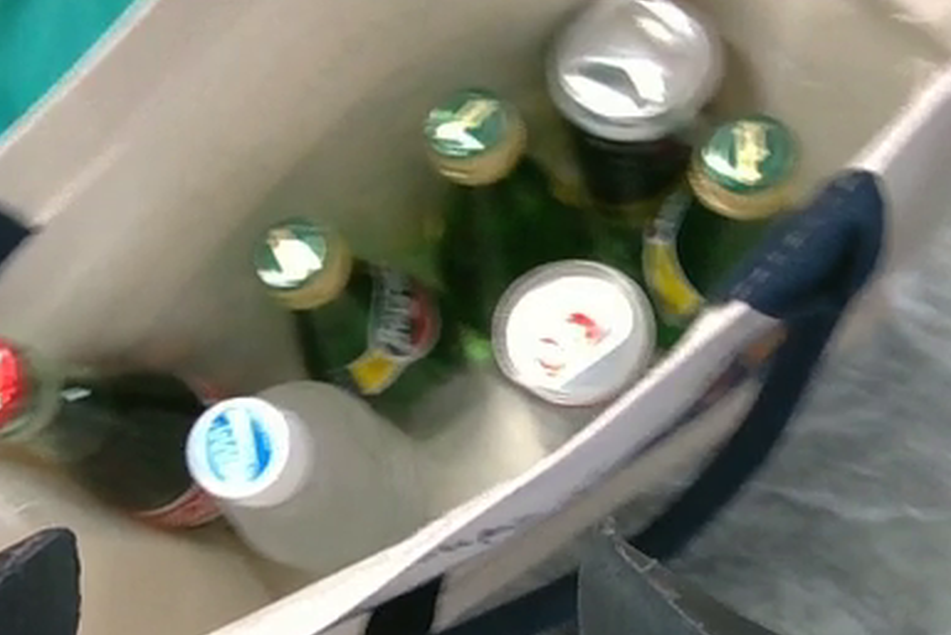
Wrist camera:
Reading the image line by line, starting at the top like a page of text, which of the dark bottle at column 117, row 431 or the green bottle at column 505, row 221 comes later? -> The dark bottle.
If the green bottle at column 505, row 221 and the dark bottle at column 117, row 431 traded places in a tray, with the dark bottle at column 117, row 431 moving to where the green bottle at column 505, row 221 is, which way in the image would the dark bottle at column 117, row 431 move, left or right? -> Right.
If x-coordinates increased from the right edge toward the left edge, would the green bottle at column 505, row 221 have a lower x-coordinate than the dark bottle at column 117, row 431? -> Yes.
